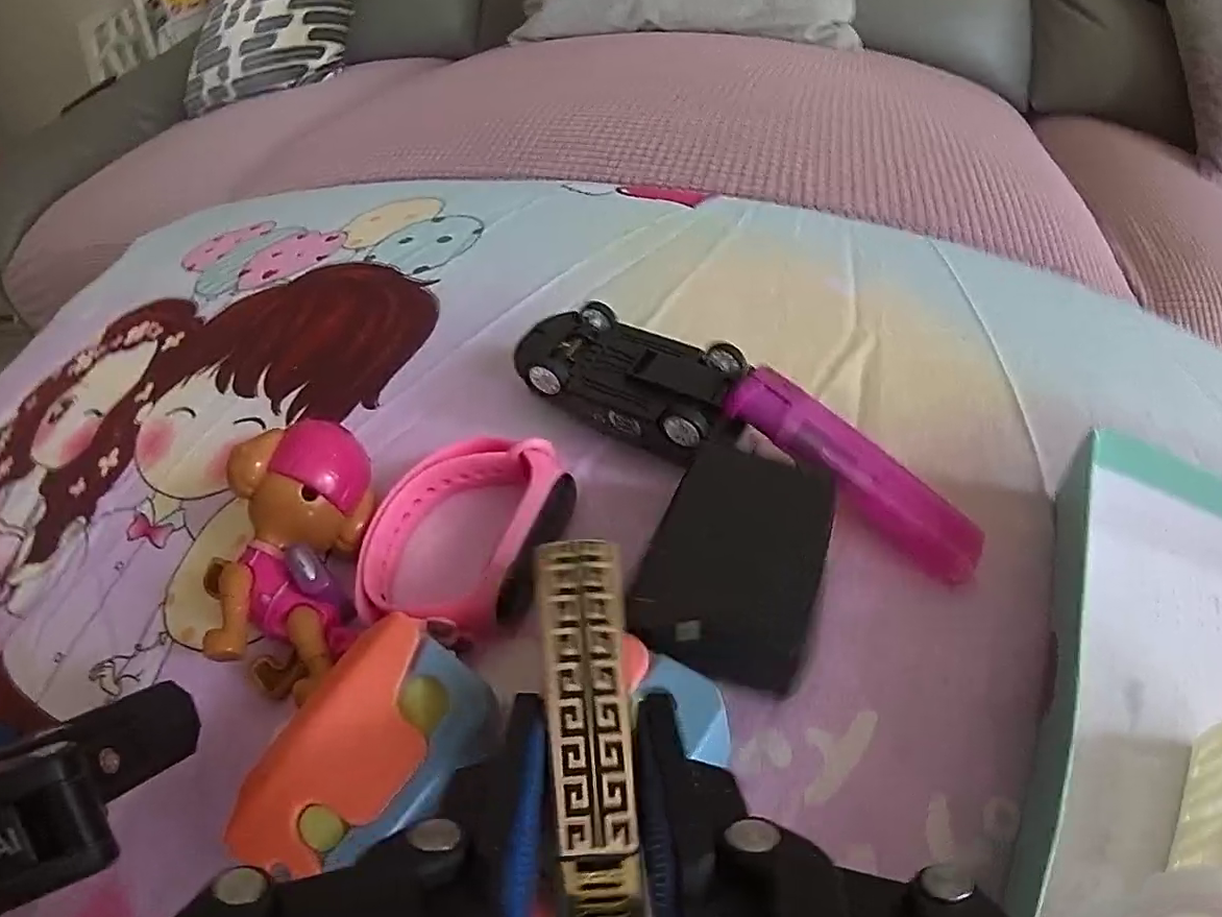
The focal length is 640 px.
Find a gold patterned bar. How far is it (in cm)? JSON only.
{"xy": [592, 776], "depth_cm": 10.5}
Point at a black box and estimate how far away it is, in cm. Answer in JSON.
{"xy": [726, 588], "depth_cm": 13.4}
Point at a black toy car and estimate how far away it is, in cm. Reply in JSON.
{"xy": [651, 390], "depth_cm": 17.5}
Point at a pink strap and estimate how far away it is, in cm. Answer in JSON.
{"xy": [482, 461], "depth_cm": 17.8}
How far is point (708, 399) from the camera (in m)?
0.168
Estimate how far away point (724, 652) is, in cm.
13.0
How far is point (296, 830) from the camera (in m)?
0.118
